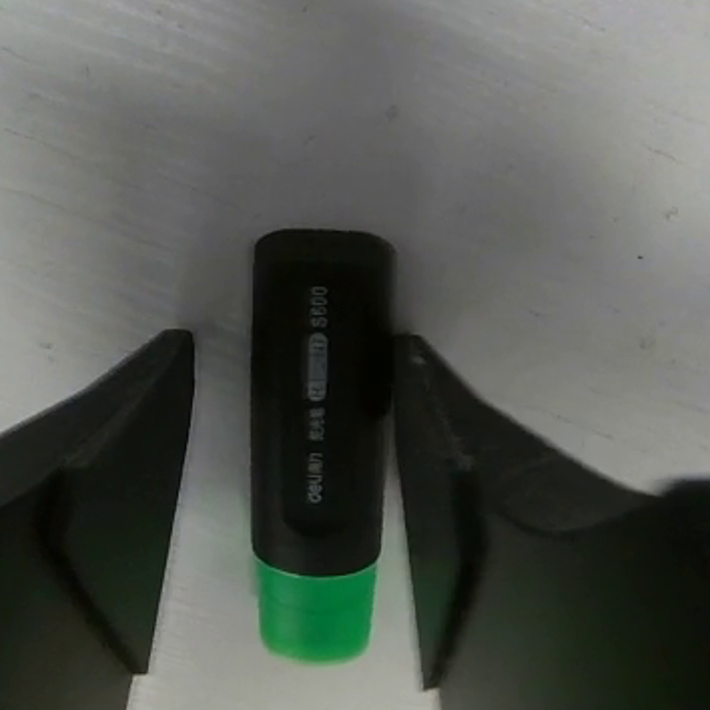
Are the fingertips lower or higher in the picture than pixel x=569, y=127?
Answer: lower
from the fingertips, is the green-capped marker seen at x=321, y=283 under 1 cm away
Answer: nope
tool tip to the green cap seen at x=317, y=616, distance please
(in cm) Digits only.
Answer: 5.4
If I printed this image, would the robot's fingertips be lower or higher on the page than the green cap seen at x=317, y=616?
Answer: higher
